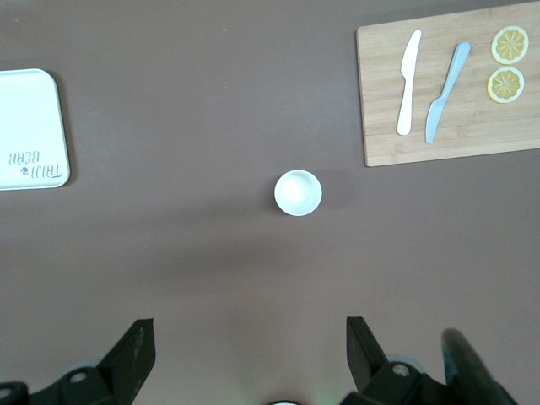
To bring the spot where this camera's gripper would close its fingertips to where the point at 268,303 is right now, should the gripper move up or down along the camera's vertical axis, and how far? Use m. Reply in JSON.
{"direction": "down", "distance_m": 0.139}

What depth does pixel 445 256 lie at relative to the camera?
0.614 metres

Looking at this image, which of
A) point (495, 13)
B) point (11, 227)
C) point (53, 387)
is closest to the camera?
point (53, 387)

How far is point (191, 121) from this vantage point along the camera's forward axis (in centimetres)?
60.2

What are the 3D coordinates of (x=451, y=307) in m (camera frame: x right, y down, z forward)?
(0.350, 0.202, 0.630)

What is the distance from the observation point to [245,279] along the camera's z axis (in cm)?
64.6

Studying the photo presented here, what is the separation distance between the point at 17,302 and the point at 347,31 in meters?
0.848

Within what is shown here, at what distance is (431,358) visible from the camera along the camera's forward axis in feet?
2.130

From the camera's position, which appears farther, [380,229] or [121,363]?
[380,229]

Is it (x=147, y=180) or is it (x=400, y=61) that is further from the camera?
(x=147, y=180)

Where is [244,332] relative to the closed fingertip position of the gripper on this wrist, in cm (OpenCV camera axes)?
(-4.6, 20.2, 50.0)

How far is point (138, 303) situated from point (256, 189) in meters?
0.340

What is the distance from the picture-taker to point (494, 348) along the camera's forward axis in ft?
2.092

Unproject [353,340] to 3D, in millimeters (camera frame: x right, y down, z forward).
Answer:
(34, 56, 134)

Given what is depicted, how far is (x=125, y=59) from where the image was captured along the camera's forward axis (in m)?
0.590

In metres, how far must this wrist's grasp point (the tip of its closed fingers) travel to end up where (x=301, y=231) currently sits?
0.465

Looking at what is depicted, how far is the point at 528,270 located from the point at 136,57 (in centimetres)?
82.8

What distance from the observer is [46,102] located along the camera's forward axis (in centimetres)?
60.4

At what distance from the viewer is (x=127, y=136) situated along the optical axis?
61.3 centimetres

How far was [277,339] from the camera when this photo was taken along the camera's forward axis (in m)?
0.663

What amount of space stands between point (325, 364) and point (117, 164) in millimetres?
574

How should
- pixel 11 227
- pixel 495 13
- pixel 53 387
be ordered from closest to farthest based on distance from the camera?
pixel 53 387, pixel 495 13, pixel 11 227

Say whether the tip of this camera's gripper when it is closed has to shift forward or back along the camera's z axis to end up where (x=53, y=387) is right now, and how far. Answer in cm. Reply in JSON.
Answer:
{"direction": "back", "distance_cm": 6.4}

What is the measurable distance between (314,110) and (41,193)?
556 mm

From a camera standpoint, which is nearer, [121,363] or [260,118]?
[121,363]

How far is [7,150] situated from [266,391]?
2.319 feet

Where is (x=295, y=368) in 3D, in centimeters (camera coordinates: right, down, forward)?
(4.9, 33.9, 67.0)
